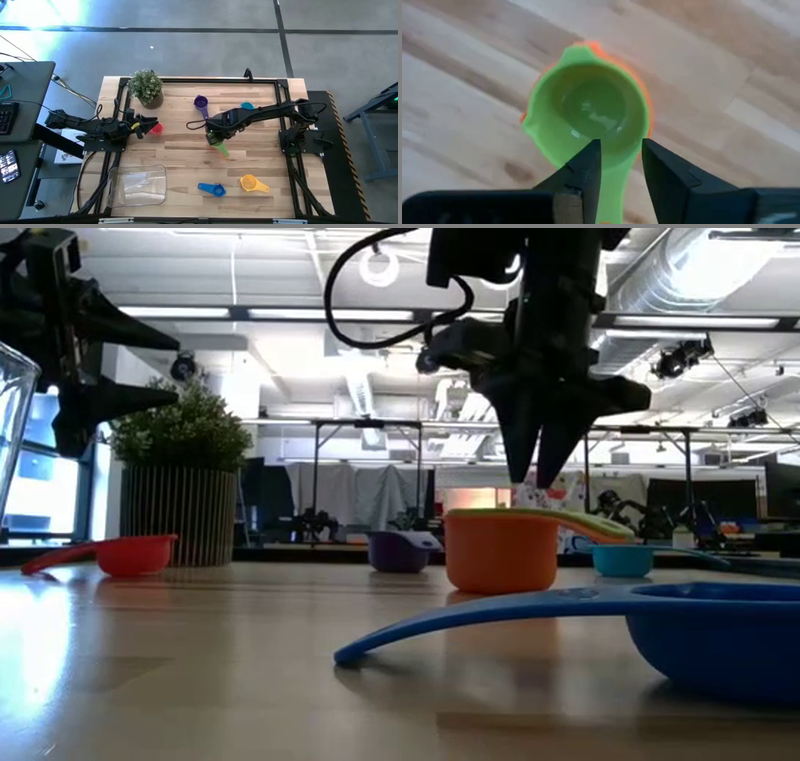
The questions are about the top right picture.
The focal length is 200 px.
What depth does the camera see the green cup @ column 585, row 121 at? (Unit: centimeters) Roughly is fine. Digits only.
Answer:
19
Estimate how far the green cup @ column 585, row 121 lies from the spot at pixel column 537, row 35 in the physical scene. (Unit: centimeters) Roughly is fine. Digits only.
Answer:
9
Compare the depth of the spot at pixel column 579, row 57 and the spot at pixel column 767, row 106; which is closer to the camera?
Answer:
spot at pixel column 579, row 57
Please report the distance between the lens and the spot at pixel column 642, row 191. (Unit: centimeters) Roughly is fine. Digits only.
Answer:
21
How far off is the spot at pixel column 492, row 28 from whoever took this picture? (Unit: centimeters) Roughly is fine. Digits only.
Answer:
18
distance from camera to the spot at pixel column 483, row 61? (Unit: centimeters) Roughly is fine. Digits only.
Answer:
19
